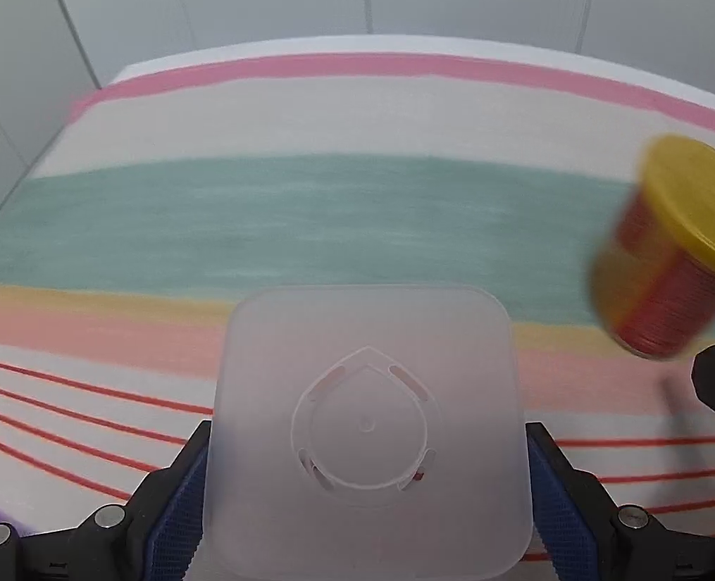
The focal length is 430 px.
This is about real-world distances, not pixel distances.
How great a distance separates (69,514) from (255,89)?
0.764 feet

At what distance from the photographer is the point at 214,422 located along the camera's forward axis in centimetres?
10.3

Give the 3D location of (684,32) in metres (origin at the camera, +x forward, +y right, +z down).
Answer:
(0.595, 0.683, -0.565)

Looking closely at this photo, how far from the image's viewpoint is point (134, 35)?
0.929 m

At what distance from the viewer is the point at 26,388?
0.445 feet

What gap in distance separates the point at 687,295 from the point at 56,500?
0.208 m

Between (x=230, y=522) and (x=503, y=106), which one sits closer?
(x=230, y=522)

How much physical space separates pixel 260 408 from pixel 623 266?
0.372ft

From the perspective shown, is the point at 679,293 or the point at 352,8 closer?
the point at 679,293

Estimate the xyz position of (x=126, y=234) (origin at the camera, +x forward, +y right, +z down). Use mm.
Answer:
(175, -104, -27)

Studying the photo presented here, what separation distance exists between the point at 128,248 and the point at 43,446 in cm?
9.1

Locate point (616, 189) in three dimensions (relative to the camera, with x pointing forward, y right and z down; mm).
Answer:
(167, 117, -47)

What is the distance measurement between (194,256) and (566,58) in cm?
26.3

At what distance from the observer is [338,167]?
0.603 feet

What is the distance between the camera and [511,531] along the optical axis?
0.087 m

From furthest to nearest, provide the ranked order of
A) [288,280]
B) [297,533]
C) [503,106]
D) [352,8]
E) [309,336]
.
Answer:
[352,8] > [503,106] > [288,280] > [309,336] > [297,533]

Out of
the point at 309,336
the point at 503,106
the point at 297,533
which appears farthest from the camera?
the point at 503,106

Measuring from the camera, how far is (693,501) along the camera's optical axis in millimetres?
94

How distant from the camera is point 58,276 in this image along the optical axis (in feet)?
0.544

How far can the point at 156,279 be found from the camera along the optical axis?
158mm

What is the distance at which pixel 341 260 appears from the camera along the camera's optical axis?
0.155m

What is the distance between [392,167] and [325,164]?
0.096 ft
